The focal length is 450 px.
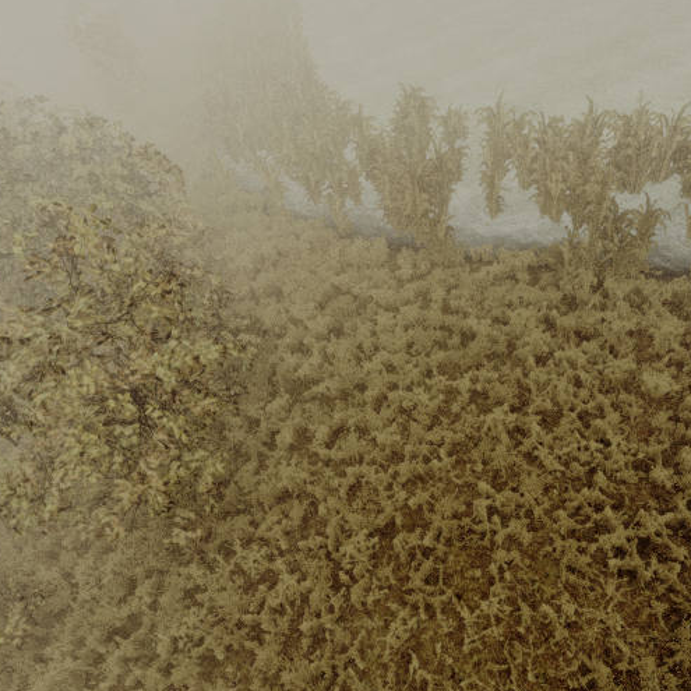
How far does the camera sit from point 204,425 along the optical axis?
7294mm

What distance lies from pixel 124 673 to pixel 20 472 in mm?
3680

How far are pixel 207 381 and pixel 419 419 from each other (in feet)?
11.8

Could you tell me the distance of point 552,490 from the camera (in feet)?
21.8

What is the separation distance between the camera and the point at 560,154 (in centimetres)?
1044

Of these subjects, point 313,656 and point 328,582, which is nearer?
point 313,656

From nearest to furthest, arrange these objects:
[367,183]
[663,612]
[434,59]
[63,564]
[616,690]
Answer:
1. [616,690]
2. [663,612]
3. [63,564]
4. [367,183]
5. [434,59]

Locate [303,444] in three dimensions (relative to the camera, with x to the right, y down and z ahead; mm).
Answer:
(-742, 1833, 8422)

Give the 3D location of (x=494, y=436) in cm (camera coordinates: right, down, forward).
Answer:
(242, 145, 703)

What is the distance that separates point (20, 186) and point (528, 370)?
34.3 feet

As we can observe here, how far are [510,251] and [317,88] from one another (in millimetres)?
9915

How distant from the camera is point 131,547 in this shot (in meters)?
7.71

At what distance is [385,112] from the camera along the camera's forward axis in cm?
1717

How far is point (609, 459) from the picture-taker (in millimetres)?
6341

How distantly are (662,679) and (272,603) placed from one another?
5042 millimetres

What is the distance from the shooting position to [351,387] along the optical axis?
8.54m

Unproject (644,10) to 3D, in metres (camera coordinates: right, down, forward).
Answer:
(12.18, -13.65, 16.99)

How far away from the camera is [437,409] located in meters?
8.05

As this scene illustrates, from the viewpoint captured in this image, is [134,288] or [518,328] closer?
[134,288]

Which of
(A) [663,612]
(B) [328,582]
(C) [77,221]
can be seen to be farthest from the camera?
(B) [328,582]

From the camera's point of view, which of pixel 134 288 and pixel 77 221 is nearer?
pixel 77 221

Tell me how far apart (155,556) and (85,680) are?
1.81 meters

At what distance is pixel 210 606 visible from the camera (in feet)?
23.0
